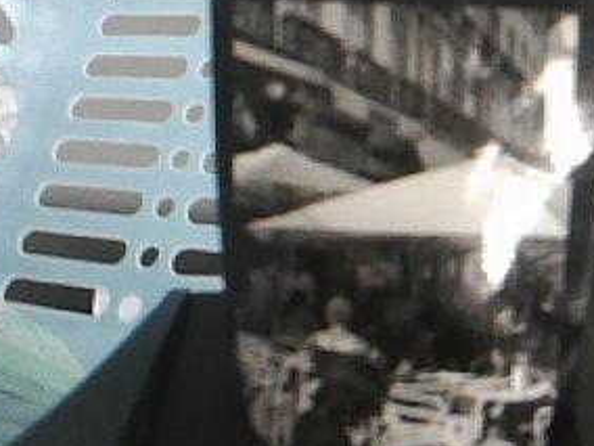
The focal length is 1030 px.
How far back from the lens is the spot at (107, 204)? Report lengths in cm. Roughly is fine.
~40 cm
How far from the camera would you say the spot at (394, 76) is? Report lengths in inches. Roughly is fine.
~3 in
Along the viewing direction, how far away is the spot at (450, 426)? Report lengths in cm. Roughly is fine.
~9 cm
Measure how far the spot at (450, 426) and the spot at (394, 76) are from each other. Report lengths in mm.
~30 mm
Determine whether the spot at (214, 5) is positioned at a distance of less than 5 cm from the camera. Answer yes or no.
no
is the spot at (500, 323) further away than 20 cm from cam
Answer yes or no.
no
